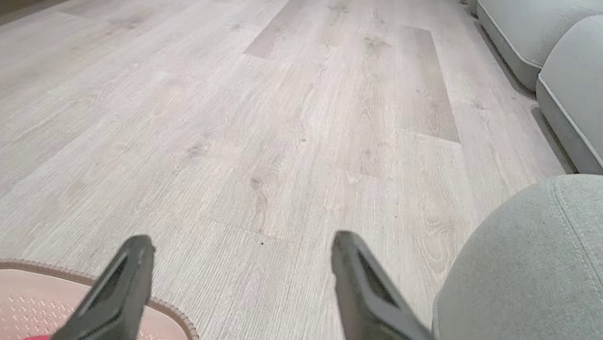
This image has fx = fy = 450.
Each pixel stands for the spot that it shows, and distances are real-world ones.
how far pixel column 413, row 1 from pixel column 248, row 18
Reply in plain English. 4.5 ft
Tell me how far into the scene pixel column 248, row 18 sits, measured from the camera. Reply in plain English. 6.7 ft from the camera.
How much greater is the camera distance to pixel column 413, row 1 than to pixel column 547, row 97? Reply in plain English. My estimate is 4.7 ft.
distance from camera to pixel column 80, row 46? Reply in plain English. 4.7 ft from the camera.
